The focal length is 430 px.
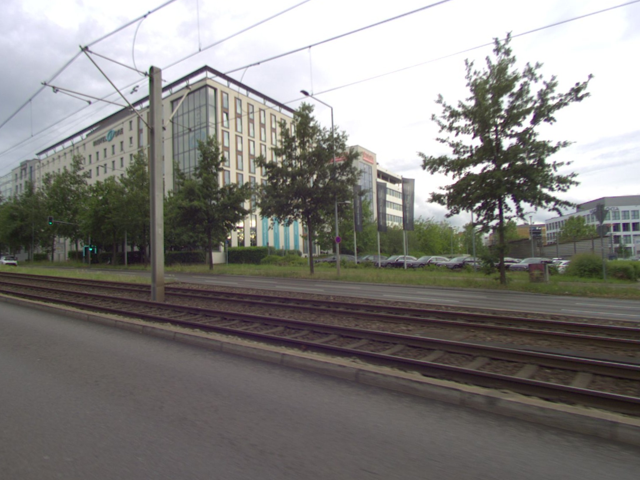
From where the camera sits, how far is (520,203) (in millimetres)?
23922

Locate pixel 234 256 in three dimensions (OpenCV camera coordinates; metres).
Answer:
(-11.41, 2.09, 56.63)

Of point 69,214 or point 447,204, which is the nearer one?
point 447,204

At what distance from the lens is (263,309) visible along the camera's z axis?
454 inches

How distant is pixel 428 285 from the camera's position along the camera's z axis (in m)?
23.4

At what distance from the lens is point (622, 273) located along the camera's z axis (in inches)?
1284

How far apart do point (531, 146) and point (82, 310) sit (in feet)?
69.2

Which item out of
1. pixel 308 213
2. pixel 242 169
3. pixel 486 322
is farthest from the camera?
pixel 242 169

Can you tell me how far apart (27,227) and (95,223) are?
33.8 meters

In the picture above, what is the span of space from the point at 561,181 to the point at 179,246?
44315 millimetres

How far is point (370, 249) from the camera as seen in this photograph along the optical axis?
212ft

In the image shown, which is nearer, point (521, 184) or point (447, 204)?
point (521, 184)

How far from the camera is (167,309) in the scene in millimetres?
11282

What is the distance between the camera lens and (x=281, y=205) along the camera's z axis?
28.1 m

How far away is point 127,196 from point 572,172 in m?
41.2

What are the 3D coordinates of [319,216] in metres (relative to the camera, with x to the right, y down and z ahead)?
(-0.12, -1.52, 29.21)

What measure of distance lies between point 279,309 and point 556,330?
20.8 ft

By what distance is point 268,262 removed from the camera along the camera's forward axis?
49.0 meters

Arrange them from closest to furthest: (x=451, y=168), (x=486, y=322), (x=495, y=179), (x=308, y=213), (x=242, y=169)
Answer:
1. (x=486, y=322)
2. (x=495, y=179)
3. (x=451, y=168)
4. (x=308, y=213)
5. (x=242, y=169)

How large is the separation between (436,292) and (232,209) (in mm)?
20765

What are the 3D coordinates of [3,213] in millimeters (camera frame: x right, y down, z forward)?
(-53667, -4413, 69405)

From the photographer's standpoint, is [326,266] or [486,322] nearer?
[486,322]

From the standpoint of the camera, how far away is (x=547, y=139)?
19273mm
